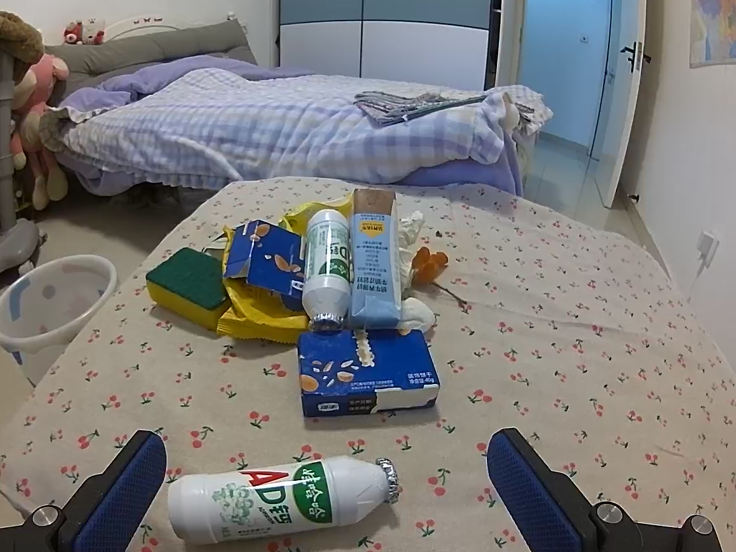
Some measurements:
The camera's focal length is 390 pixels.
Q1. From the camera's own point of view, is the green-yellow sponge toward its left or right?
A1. Left

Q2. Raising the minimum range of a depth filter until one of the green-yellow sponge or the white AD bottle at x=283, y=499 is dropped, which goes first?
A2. The white AD bottle

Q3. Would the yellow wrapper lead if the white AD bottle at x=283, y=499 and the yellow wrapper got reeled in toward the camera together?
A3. No

